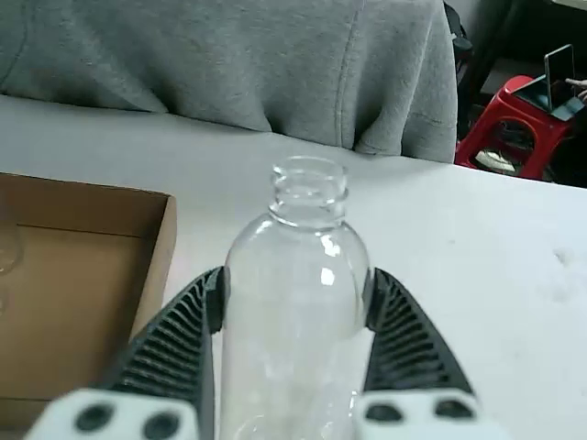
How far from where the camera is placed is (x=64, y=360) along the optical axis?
0.282m

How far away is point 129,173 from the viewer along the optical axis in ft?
1.357

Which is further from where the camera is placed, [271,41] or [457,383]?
[271,41]

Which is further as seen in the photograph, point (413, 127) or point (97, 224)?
point (413, 127)

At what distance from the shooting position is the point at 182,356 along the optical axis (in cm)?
9.6

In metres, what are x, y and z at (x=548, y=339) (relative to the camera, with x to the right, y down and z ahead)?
(0.218, 0.105, 0.366)

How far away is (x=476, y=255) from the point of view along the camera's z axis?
1.419ft

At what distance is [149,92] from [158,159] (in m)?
0.074

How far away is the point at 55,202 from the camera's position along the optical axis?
1.066 feet

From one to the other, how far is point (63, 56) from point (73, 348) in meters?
0.275

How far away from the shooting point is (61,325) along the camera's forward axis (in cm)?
29.9

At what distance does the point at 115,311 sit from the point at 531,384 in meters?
0.328

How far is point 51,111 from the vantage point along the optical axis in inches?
17.98

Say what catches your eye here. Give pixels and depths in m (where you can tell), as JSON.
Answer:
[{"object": "red stool", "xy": [514, 137]}, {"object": "clear bottle", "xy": [293, 266]}, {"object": "grey cloth", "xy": [219, 65], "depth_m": 0.396}]

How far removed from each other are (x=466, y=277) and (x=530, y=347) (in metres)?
0.082

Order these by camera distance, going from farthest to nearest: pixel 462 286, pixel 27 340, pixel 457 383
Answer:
pixel 462 286 → pixel 27 340 → pixel 457 383

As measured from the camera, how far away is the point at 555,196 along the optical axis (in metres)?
0.532

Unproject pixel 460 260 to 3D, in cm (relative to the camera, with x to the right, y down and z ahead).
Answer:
(16.2, 4.1, 42.2)
